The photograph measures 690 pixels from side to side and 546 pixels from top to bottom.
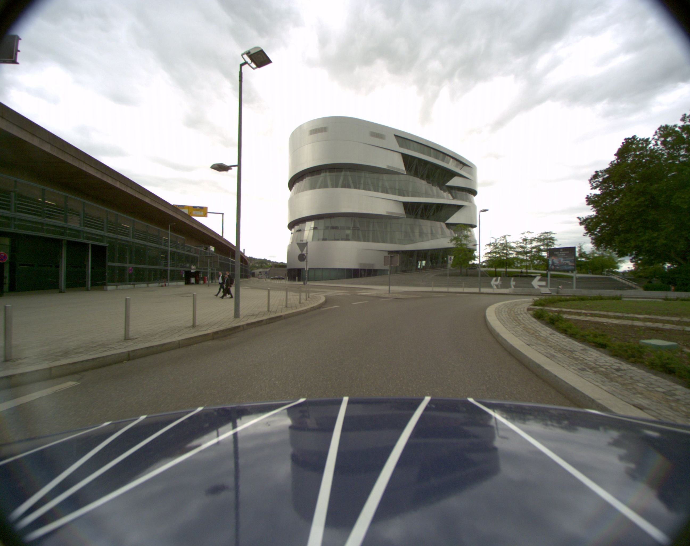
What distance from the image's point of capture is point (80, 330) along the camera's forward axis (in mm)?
6900

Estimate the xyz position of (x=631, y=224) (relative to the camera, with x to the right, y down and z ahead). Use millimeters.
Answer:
(40739, -7280, 34631)

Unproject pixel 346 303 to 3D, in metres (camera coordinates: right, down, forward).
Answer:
(0.03, 1.67, 14.42)

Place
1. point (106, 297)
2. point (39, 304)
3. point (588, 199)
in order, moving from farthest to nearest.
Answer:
point (588, 199) → point (106, 297) → point (39, 304)

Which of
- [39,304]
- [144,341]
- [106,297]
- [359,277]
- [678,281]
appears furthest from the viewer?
[359,277]

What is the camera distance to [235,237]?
7.81 meters

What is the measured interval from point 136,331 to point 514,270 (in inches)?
3194

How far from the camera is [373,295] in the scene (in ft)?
65.0

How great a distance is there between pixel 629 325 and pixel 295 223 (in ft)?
252

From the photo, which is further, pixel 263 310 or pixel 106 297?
pixel 106 297

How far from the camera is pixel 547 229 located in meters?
56.1

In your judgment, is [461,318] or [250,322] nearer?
[250,322]

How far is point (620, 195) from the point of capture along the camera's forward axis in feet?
124

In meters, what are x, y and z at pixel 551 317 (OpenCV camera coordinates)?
(5.88, 1.21, 6.94)

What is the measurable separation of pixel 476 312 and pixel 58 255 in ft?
106

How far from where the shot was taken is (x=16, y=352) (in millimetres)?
4938

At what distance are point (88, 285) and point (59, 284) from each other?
2.58 m

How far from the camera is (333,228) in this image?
69.6m

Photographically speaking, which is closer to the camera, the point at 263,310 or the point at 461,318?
the point at 461,318

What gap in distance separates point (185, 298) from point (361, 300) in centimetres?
1231

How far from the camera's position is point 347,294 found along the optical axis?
2250 cm

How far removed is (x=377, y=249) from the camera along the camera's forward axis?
236 ft

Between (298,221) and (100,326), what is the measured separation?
71.2 metres
